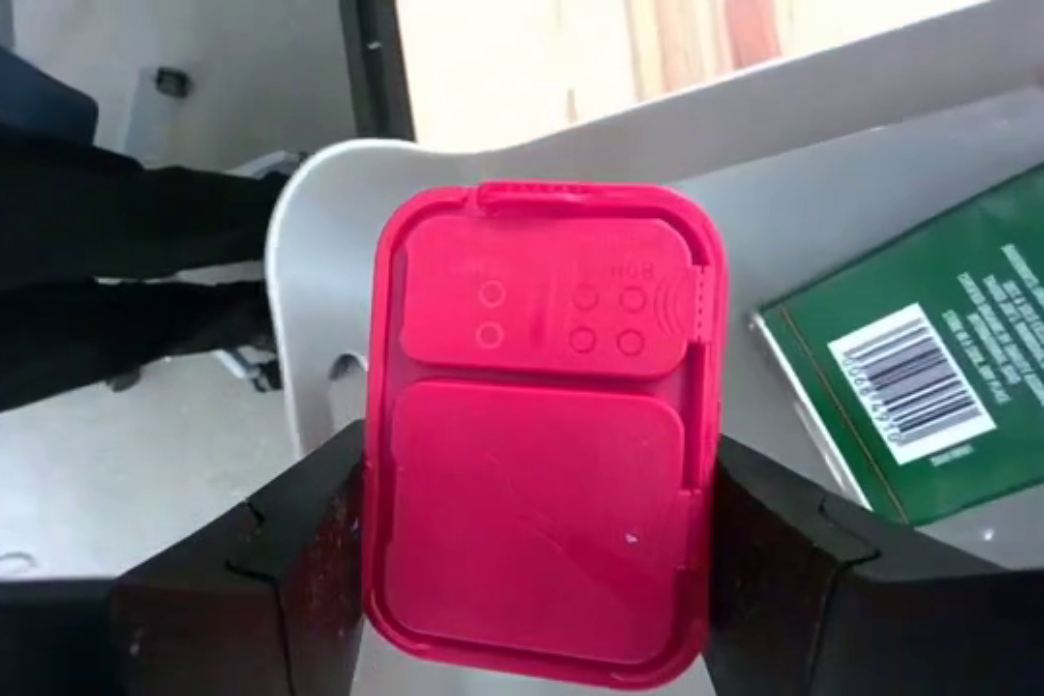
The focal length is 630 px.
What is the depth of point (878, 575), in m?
0.056
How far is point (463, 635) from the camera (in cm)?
8.4
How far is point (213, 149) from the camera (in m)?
1.191
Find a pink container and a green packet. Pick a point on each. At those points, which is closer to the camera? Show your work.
Pink container: at (550, 308), depth ≈ 8.2 cm
Green packet: at (927, 345), depth ≈ 13.0 cm
Comparison: 8.2 < 13.0
Closer: pink container
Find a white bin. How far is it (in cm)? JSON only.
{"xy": [838, 144], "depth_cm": 16.2}
